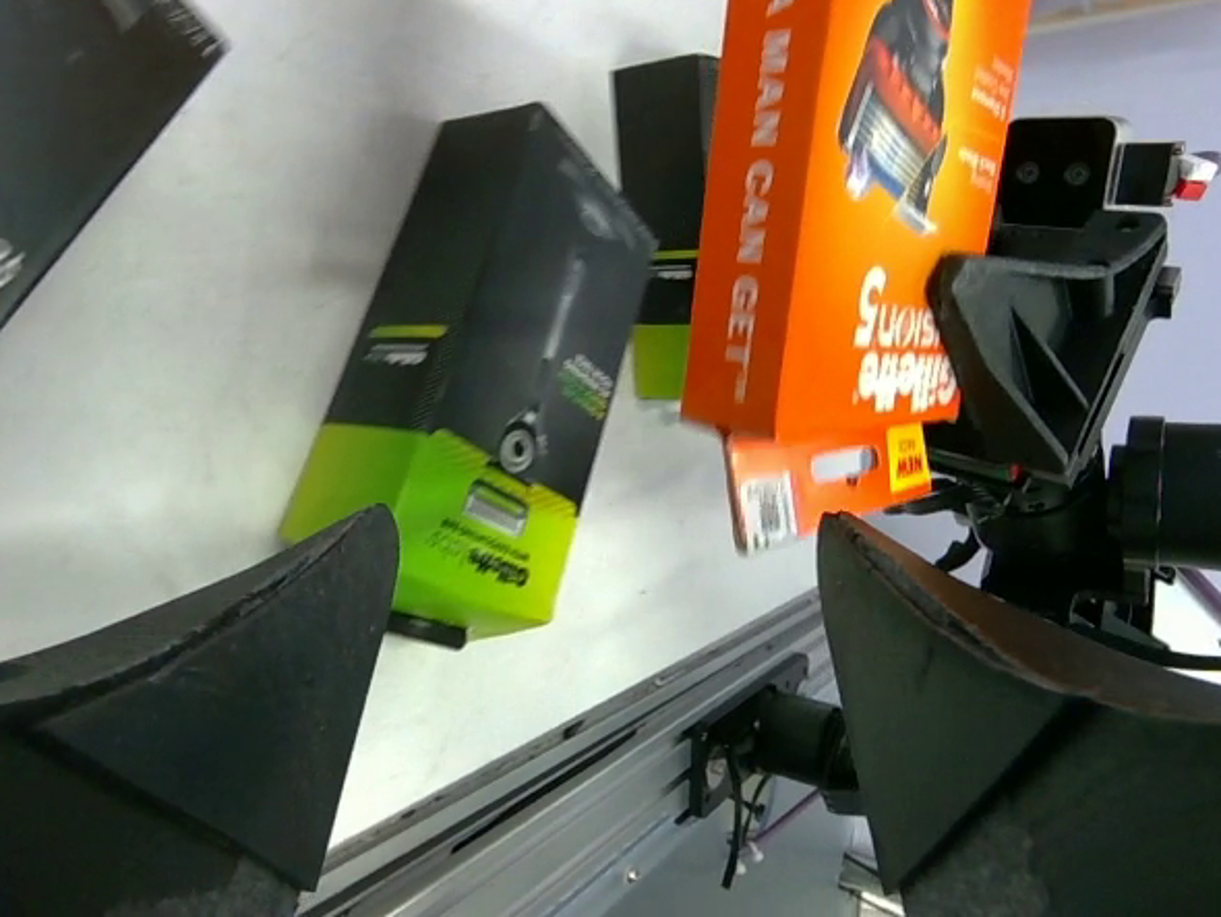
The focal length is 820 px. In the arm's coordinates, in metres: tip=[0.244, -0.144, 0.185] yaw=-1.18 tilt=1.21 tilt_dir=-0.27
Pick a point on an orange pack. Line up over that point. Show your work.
Orange pack: pixel (874, 36)
Where the gripper would land: (133, 464)
Gap right in the picture ~ 0.038 m
Gap up in the picture ~ 0.093 m
Picture right, in the arm's axes = (cos(yaw), sin(yaw)) = (cos(-1.18), sin(-1.18)) = (0.381, -0.925)
Picture up, in the arm's axes = (-sin(yaw), cos(yaw)) = (0.925, 0.381)
Move = gap right * picture right + gap up * picture up = 0.038 * (0.381, -0.925) + 0.093 * (0.925, 0.381) = (0.101, 0.000) m
Target = tip + move = (0.244, -0.144) + (0.101, 0.000) = (0.345, -0.144) m
Length of the move = sqrt(0.101**2 + 0.000**2) = 0.101 m
Already lined up (within 0.02 m)? 0.101 >= 0.02, so no
